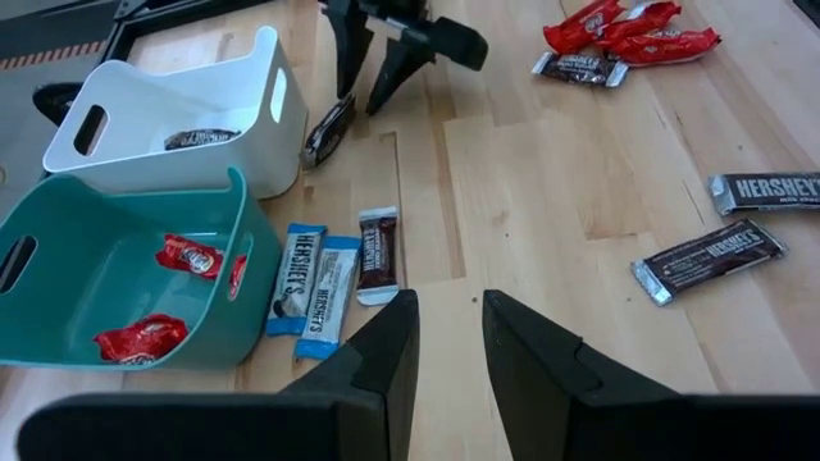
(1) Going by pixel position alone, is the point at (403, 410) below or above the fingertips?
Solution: Below.
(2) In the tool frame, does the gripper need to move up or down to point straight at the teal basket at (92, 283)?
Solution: Down.
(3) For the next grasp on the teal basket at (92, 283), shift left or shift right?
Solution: Left.
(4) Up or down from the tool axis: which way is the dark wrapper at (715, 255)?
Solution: Down.
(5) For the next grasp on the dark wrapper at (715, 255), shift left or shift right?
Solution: Right.
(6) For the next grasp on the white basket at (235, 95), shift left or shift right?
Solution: Left.
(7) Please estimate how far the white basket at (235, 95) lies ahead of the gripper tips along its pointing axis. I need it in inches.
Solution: 13.9 in.
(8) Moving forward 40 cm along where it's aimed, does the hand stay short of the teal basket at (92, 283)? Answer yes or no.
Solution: No.
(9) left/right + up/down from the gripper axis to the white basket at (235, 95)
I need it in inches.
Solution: Left by 7.7 in, up by 1.8 in.
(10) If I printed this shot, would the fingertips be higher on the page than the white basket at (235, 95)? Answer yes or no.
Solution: No.
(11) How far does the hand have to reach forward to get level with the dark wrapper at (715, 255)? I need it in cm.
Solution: 14.3 cm.
